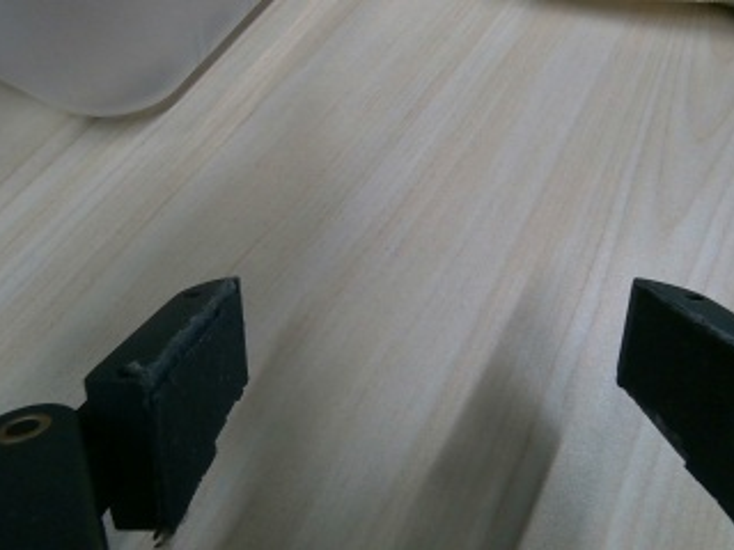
depth of the bin at [74, 58]: 129 mm.
distance camera to pixel [285, 198]: 134 mm.
Euclidean pixel [276, 292]–the bin at [74, 58]: 79 mm.
camera-to-pixel [308, 308] distance: 122 mm.
pixel [106, 422] camera depth: 63 mm.
depth reading for pixel [391, 140]: 145 mm.
